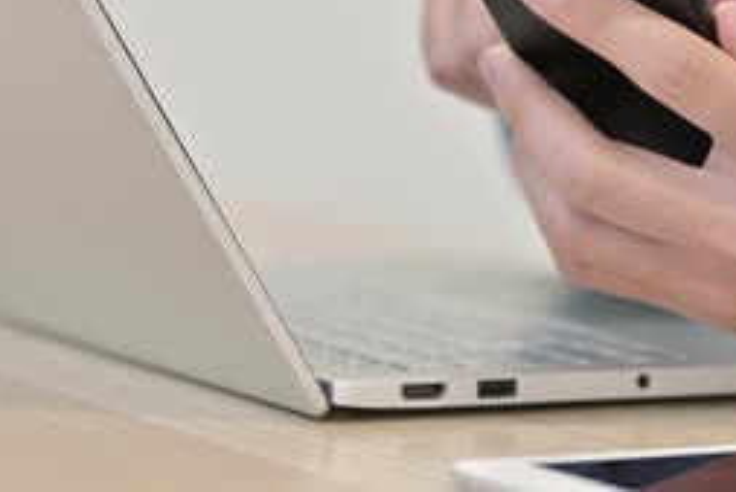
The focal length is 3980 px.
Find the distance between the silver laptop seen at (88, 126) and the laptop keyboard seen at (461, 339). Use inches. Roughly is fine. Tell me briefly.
Somewhere around 6 inches.
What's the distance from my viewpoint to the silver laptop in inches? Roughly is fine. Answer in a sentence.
It's 44 inches away.
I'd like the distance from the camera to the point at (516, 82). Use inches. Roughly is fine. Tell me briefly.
About 44 inches.
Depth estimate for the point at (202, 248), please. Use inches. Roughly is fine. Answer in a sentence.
It's 43 inches away.
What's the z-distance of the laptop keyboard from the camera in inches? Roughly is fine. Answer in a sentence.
The camera is 47 inches from the laptop keyboard.
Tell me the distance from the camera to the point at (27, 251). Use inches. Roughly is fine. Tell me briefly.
Around 48 inches.
